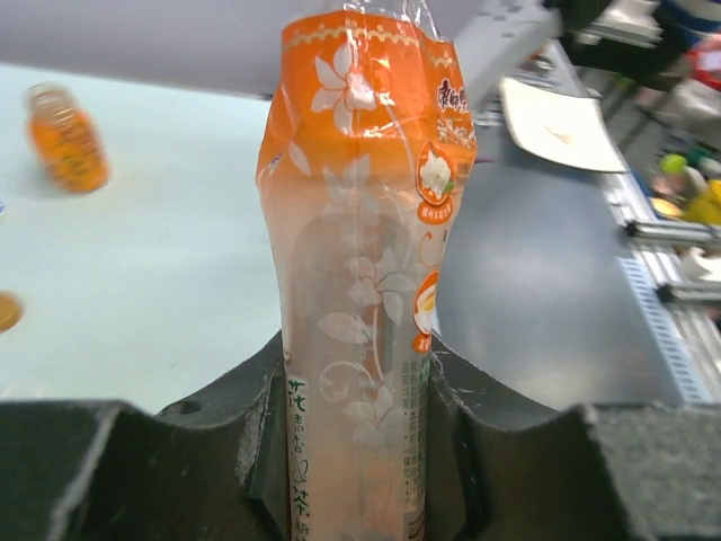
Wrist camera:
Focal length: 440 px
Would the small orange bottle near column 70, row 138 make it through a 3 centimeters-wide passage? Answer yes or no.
no

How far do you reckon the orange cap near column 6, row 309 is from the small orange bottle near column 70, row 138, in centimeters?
~18.5 centimeters

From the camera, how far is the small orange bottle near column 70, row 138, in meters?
~0.459 meters

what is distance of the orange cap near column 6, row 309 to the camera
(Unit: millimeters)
~419 millimeters

